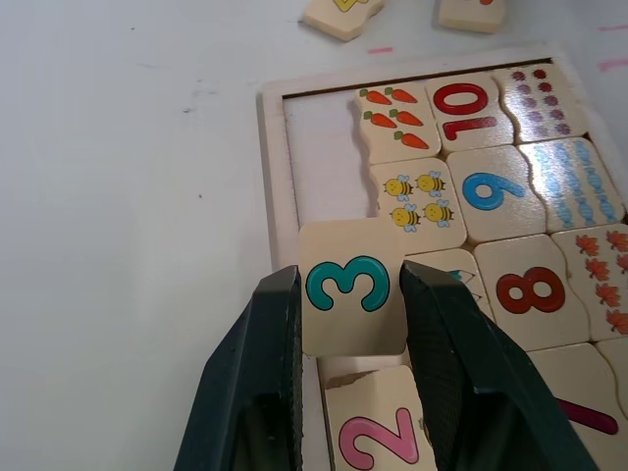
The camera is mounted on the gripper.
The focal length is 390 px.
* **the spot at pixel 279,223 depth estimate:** 14cm.
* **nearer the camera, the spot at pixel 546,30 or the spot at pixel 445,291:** The spot at pixel 445,291.
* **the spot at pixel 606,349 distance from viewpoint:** 11cm.
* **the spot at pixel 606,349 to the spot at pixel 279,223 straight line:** 11cm.
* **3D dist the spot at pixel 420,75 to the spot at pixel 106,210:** 14cm.
